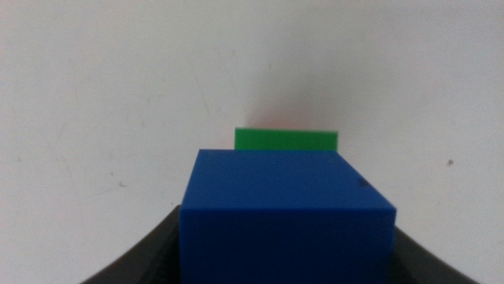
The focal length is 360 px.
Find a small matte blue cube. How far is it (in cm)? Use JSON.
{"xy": [287, 219], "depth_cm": 10.1}
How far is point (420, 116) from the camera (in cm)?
27.0
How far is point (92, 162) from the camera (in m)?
0.275
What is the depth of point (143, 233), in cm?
27.6
